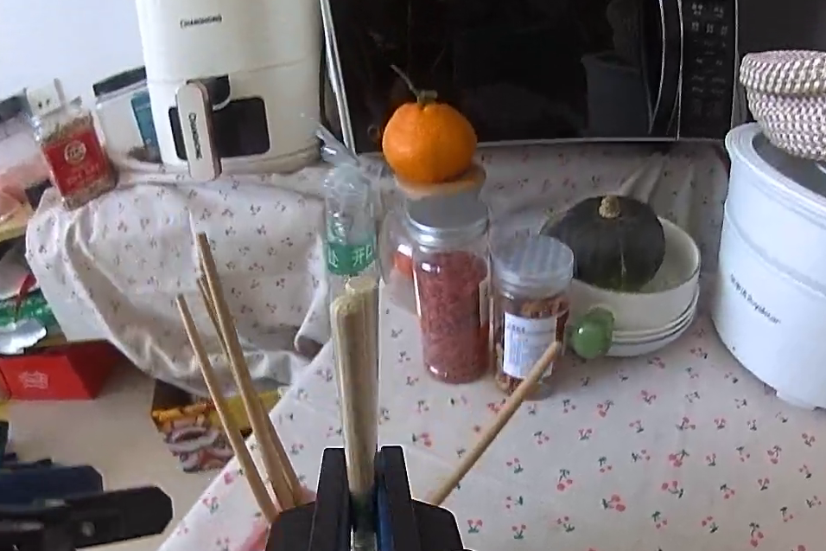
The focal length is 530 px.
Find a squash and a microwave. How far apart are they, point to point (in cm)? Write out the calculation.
Squash: at (427, 142), depth ≈ 43.0 cm
Microwave: at (556, 25), depth ≈ 45.2 cm
Gap in the image plane ≈ 20.5 cm
Depth gap = 45.2 − 43.0 = 2.2 cm
Distance = √(gap in the image plane² + depth gap²) = √(20.5² + 2.2²) = 20.6 cm
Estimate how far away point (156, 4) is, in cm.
51.7
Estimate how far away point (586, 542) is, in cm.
30.5
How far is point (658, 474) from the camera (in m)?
0.33
